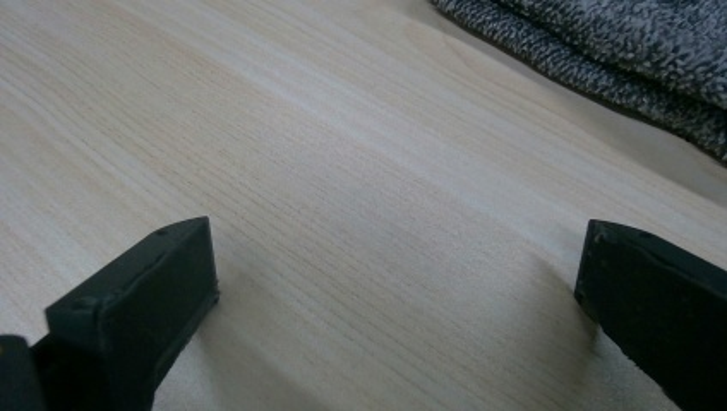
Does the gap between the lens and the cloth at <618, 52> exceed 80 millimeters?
yes
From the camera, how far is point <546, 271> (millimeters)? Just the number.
101
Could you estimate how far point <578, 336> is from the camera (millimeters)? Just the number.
93
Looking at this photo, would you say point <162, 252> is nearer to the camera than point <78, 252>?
yes
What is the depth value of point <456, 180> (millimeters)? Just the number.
114
